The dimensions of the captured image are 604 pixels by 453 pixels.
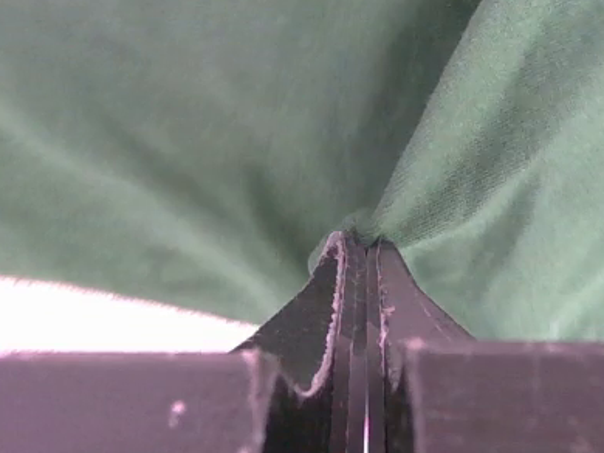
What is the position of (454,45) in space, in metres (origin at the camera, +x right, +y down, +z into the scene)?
(0.040, -0.048, 0.154)

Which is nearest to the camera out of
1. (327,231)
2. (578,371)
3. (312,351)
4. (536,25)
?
(578,371)

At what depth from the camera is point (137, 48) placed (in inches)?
6.63

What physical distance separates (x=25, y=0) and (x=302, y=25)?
0.240 feet

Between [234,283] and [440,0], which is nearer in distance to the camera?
[440,0]

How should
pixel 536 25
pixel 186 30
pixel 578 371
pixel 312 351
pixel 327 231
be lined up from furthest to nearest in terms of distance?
pixel 327 231
pixel 186 30
pixel 536 25
pixel 312 351
pixel 578 371

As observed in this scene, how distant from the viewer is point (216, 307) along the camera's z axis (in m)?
0.22

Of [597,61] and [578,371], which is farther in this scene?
[597,61]

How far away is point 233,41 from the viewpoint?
0.16m

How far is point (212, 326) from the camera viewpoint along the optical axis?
8.90 inches

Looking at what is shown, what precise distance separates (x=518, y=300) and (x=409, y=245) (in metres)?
0.05

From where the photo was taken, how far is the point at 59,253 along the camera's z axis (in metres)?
0.21

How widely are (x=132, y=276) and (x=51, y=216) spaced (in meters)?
0.03

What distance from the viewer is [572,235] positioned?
0.553ft

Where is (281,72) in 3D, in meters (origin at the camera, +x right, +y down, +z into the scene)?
(-0.006, -0.043, 0.167)

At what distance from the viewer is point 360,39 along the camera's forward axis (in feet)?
0.52

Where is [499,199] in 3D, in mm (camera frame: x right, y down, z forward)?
(53, -7, 159)

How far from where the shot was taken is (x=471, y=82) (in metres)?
0.14

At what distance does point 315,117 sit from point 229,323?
8.8 centimetres

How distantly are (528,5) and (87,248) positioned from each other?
15.4cm

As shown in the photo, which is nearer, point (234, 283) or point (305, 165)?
point (305, 165)

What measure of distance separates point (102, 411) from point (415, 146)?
12.0 cm

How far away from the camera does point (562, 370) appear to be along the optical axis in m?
0.03
